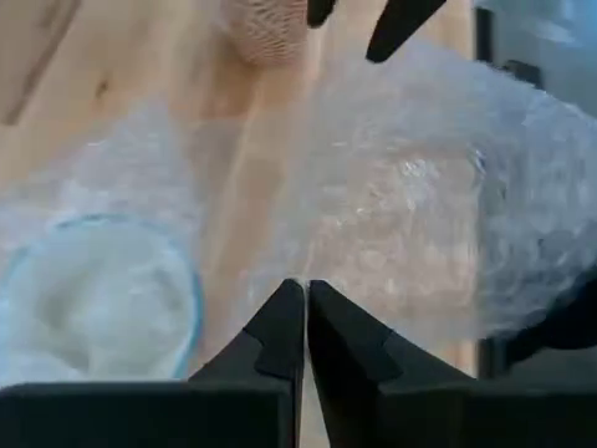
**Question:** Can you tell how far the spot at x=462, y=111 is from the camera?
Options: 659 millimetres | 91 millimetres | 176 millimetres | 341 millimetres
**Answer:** 341 millimetres

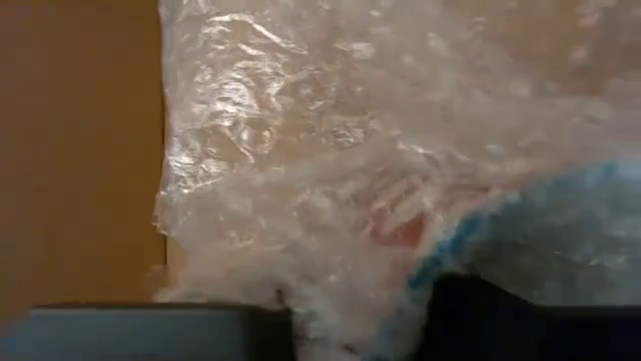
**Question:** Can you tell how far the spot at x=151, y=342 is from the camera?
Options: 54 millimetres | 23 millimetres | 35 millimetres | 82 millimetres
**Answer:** 35 millimetres

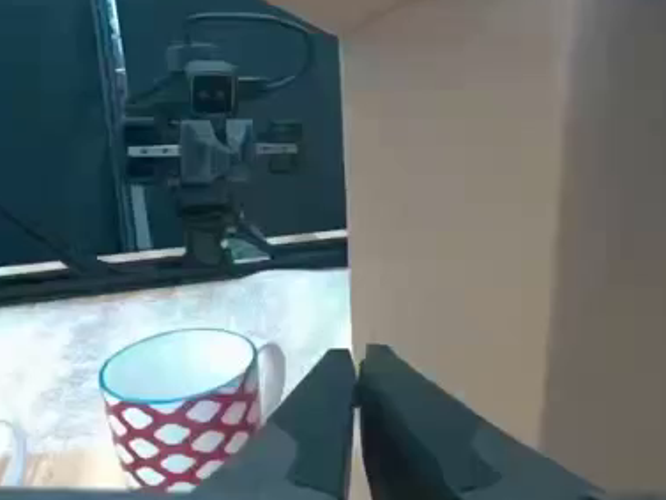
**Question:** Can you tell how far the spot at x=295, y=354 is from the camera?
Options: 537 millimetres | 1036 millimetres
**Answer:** 537 millimetres

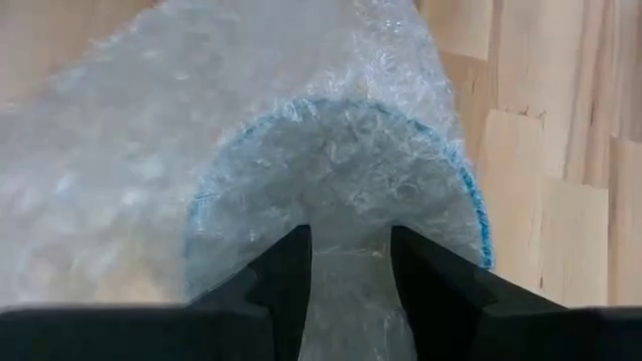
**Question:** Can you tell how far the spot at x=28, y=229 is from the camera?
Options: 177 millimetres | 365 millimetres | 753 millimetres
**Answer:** 177 millimetres

